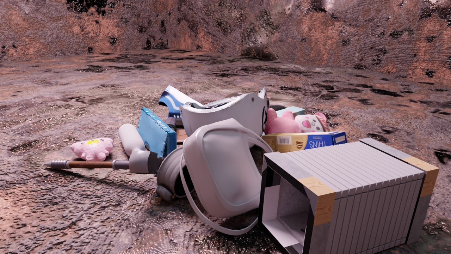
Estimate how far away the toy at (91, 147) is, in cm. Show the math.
Endpoints: (72, 150), (113, 145)
Physical span ≈ 10.3 cm
Span in pixels = √((113 - 72)² + (150 - 145)²) = 41 px
Focal length ≈ 320 px
Depth = focal length · physical span / span in pixels = 320 · 10.3 / 41 = 80.4 cm
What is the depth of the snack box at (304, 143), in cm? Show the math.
Endpoints: (267, 143), (346, 140)
Physical span ≈ 18.7 cm
Span in pixels = √((346 - 267)² + (143 - 140)²) = 79 px
Depth = focal length · physical span / span in pixels = 320 · 18.7 / 79 = 75.7 cm
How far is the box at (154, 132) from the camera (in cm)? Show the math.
Endpoints: (140, 116), (176, 148)
Physical span ≈ 13.2 cm
Span in pixels = √((176 - 140)² + (148 - 116)²) = 48 px
Depth = focal length · physical span / span in pixels = 320 · 13.2 / 48 = 88.0 cm
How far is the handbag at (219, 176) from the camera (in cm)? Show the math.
Endpoints: (230, 118), (230, 235)
Physical span ≈ 23.5 cm
Span in pixels = 235 - 118 = 117 px
Depth = focal length · physical span / span in pixels = 320 · 23.5 / 117 = 64.3 cm
